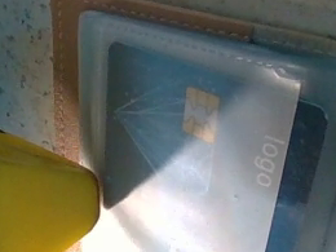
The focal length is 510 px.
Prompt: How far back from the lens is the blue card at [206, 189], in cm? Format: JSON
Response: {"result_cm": 11.3}

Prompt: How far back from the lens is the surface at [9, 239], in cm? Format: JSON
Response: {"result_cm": 11.0}

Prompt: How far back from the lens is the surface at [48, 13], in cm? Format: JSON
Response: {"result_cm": 14.7}

